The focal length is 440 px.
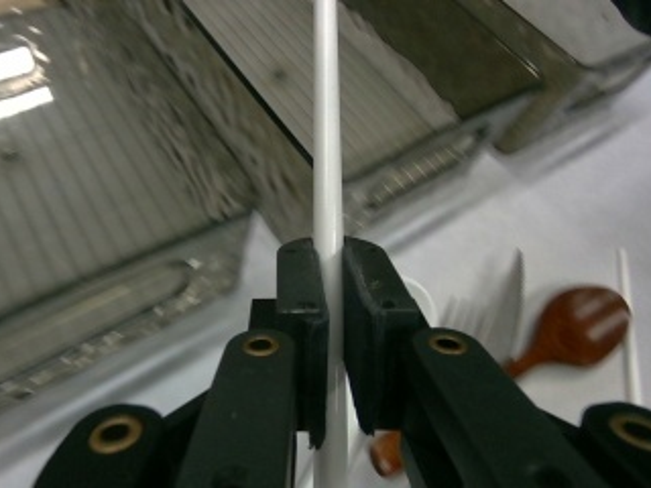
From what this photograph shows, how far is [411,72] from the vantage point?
0.331 m

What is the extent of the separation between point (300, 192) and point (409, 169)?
6.8 cm

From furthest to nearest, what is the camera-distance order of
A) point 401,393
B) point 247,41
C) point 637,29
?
point 637,29, point 247,41, point 401,393

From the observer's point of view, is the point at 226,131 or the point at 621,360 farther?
the point at 621,360

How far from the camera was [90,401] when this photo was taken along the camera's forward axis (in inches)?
7.23

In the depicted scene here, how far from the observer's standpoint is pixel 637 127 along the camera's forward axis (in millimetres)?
381

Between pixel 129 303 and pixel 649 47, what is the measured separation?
34.4 cm

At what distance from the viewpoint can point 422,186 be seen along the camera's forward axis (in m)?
0.261

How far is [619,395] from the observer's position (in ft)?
0.825

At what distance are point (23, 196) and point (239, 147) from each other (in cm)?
11.7

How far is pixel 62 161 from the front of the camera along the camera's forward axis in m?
0.236

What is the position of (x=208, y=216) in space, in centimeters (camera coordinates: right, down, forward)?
(-6.5, -1.5, 24.1)

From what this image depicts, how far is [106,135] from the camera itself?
0.251 meters

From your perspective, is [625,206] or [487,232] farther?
[625,206]

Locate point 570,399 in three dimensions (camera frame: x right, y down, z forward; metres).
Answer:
(0.129, 0.083, 0.243)

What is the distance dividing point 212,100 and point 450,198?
161mm

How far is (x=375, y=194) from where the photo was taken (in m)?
0.220
